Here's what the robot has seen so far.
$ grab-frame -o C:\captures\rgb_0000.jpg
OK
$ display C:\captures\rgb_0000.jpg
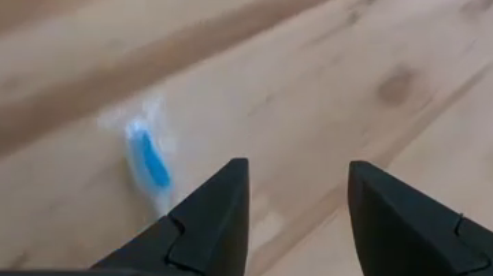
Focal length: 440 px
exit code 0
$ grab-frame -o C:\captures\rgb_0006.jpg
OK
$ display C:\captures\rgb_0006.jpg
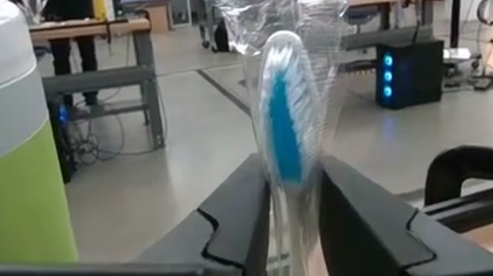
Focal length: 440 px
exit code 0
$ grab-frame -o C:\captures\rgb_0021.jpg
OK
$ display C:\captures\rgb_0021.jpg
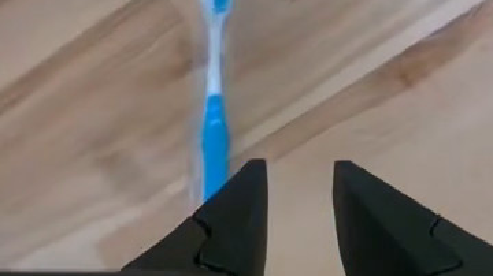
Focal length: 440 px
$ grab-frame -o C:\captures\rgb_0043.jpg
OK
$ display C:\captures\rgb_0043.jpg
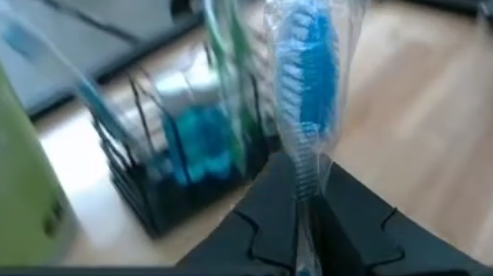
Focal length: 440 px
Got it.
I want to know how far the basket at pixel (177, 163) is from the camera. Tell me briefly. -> 35.6 cm or so.
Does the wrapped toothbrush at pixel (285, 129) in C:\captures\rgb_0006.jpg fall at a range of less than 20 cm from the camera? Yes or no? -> yes
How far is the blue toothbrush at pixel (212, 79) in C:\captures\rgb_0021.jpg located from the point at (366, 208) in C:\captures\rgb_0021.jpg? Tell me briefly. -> Just about 13.9 cm.
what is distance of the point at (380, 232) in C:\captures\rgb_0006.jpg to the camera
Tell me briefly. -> About 6.8 cm.
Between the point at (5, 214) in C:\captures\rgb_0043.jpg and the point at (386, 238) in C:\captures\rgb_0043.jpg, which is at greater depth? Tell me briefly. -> Probably the point at (5, 214) in C:\captures\rgb_0043.jpg.
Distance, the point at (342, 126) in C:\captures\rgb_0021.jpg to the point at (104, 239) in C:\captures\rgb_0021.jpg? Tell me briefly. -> They're about 12.6 cm apart.
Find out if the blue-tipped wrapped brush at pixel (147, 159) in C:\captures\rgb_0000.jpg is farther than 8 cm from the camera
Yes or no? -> yes
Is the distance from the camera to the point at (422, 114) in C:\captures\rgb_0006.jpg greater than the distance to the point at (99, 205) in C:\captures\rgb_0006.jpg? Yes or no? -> yes
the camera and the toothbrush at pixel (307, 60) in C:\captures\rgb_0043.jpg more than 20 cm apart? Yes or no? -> no
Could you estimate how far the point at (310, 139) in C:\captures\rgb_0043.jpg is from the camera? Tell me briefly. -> It's 9.6 cm away.
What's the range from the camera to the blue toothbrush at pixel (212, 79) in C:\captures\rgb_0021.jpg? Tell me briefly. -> Looks like 20.5 cm.
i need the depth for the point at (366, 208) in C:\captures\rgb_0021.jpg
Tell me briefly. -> 7.7 cm, roughly.
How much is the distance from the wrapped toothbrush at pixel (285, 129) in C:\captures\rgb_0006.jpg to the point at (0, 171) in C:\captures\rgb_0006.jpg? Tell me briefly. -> Around 5.7 cm.
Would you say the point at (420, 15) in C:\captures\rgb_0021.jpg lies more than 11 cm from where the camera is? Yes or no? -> yes
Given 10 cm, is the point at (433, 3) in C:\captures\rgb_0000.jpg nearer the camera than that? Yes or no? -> no
